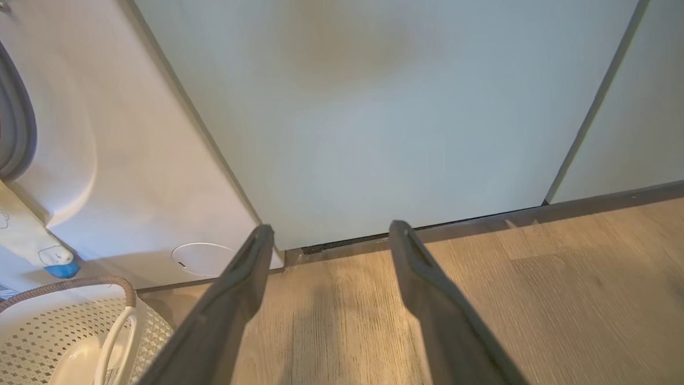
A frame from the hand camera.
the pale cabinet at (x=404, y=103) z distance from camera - 0.280 m.
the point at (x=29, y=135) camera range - 0.279 m.
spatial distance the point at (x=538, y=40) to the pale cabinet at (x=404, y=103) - 0.126 m.
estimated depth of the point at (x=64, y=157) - 0.300 m.
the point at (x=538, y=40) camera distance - 0.248 m.
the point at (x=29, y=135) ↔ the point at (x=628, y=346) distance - 0.775 m.
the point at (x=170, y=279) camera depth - 0.485 m.
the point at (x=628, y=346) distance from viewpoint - 0.360 m.
